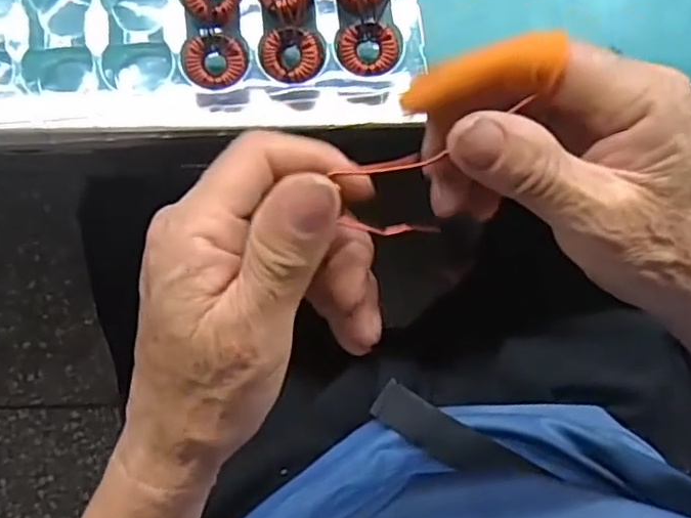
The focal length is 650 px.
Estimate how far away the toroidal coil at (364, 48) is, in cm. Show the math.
Edges: (335, 48), (401, 48)
Real size ≈ 2.9 cm
Size in pixels = 401 − 335 = 66 px
Distance from the camera = focal length × real size / size in pixels = 650 × 2.9 / 66 = 28.6 cm
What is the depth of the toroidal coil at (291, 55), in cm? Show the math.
Edges: (258, 55), (325, 55)
Real size ≈ 3.0 cm
Size in pixels = 325 − 258 = 67 px
Distance from the camera = focal length × real size / size in pixels = 650 × 3.0 / 67 = 29.1 cm
